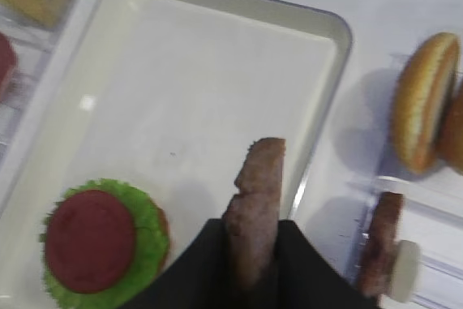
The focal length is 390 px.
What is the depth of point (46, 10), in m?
0.422
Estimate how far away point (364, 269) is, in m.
0.225
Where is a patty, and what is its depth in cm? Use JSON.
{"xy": [90, 229], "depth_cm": 32.9}
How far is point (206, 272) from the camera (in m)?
0.085
